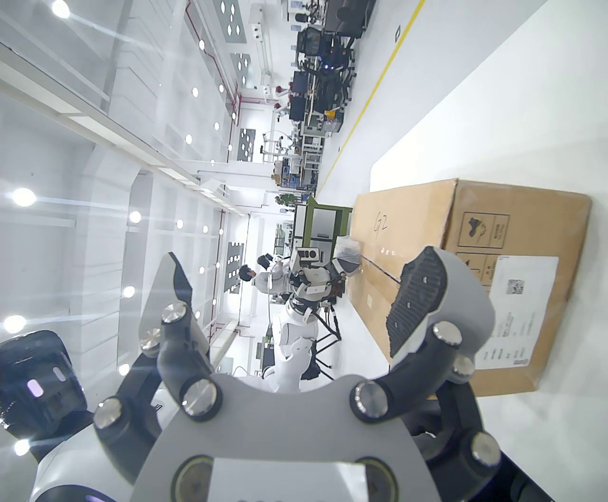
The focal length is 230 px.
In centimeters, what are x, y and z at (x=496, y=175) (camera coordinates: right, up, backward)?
(30.7, 10.0, -32.1)

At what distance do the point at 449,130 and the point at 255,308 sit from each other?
6.473 meters

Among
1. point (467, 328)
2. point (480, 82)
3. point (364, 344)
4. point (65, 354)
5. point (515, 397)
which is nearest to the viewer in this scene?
point (467, 328)

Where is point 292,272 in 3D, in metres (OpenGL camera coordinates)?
(-0.007, -0.063, -0.467)

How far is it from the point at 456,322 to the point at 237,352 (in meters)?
7.236

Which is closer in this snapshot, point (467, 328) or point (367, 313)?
point (467, 328)

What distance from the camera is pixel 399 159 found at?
0.662m

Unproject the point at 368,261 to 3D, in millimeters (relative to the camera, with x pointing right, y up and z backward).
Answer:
(132, -37, -408)

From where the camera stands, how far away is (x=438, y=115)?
0.470 metres

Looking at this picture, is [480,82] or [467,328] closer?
[467,328]

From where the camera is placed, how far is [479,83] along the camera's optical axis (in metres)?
0.351

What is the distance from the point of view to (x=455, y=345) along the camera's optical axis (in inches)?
2.48

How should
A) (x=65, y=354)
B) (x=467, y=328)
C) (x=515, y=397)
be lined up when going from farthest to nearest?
1. (x=65, y=354)
2. (x=515, y=397)
3. (x=467, y=328)

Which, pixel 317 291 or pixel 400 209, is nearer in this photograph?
pixel 400 209

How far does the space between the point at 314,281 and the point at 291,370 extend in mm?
234

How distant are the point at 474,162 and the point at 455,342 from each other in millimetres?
432

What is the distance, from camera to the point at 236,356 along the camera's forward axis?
6359 millimetres

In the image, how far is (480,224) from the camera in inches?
8.08

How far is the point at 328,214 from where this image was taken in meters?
2.263

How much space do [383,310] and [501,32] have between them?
5.170ft

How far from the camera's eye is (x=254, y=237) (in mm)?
6927

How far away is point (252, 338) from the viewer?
6355 mm

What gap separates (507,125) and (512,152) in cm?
4.5
